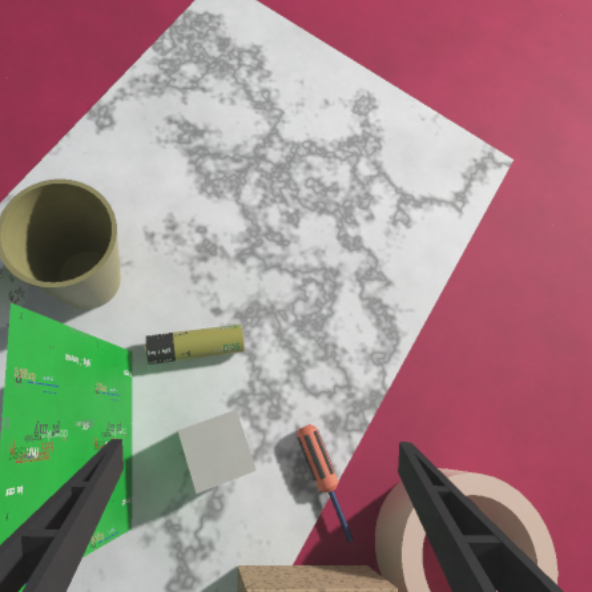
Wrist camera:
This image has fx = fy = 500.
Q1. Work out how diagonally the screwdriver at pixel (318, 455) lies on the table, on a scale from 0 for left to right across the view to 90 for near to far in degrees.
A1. 67

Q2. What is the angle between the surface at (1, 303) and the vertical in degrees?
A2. 4

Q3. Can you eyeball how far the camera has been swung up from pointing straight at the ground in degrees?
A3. 19

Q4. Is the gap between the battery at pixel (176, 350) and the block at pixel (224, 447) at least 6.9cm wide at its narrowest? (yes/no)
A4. No

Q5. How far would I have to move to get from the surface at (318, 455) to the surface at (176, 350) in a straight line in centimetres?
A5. 12.4

